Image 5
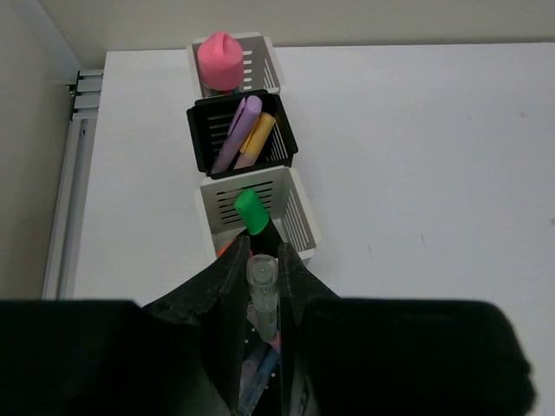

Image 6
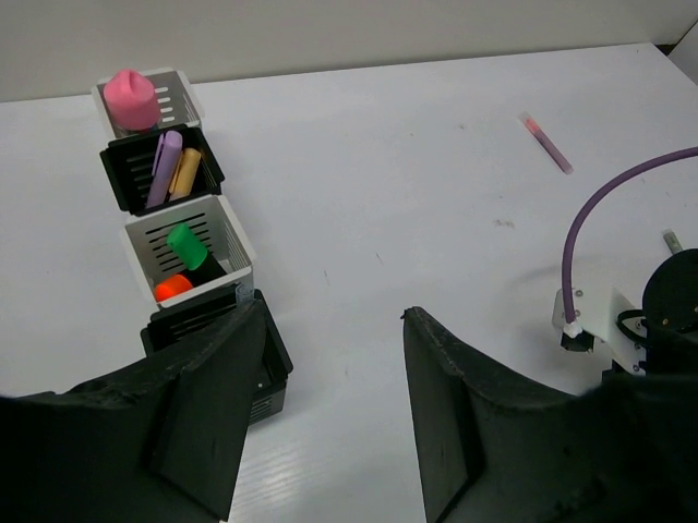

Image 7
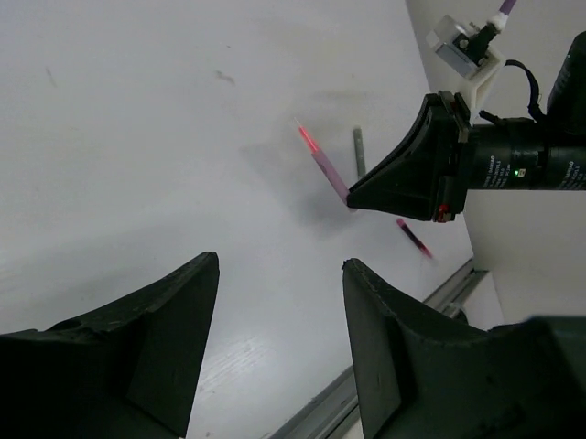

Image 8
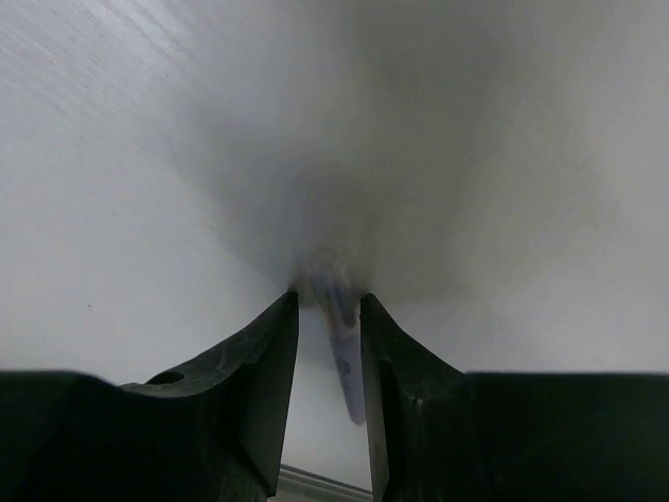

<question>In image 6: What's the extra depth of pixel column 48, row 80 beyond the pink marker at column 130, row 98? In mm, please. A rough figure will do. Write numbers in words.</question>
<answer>one hundred thirty-two millimetres</answer>
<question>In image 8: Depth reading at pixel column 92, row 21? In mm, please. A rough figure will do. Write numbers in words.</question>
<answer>eighty-two millimetres</answer>
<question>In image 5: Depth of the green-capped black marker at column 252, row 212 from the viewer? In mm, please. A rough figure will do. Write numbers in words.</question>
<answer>two hundred eighty-eight millimetres</answer>
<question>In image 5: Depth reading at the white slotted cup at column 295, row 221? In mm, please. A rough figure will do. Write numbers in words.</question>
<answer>three hundred four millimetres</answer>
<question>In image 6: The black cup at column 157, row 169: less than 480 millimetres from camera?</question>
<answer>yes</answer>
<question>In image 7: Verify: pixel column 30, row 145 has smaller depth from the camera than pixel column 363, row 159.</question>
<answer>yes</answer>
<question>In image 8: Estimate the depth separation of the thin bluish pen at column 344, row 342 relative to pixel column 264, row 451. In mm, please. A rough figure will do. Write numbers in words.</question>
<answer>seventy-five millimetres</answer>
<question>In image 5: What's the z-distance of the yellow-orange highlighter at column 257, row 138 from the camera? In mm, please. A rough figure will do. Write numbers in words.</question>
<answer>three hundred twenty-seven millimetres</answer>
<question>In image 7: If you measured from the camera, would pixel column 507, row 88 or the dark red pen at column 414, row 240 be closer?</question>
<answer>the dark red pen at column 414, row 240</answer>
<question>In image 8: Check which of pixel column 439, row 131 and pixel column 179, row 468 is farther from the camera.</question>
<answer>pixel column 439, row 131</answer>
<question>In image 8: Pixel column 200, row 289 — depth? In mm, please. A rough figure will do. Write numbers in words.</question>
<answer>one hundred forty-one millimetres</answer>
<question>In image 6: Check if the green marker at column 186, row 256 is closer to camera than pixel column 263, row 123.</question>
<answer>yes</answer>
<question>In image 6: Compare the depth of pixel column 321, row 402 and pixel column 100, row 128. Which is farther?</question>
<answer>pixel column 100, row 128</answer>
